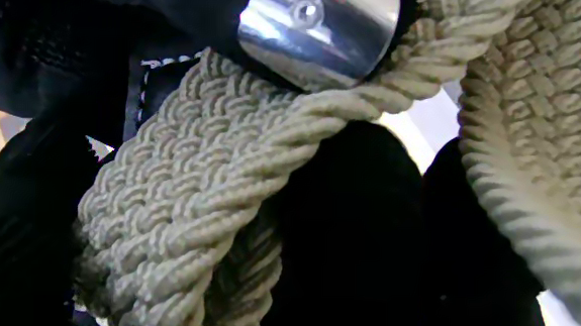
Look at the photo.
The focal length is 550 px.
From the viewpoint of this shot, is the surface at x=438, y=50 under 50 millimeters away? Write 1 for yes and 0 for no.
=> 0
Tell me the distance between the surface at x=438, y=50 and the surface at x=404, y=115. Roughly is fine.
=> 352 millimeters
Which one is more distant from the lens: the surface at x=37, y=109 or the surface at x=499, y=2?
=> the surface at x=37, y=109
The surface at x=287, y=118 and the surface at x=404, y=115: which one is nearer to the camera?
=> the surface at x=287, y=118
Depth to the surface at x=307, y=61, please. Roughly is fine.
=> 69 millimeters
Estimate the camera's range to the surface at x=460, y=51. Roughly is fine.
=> 77 millimeters
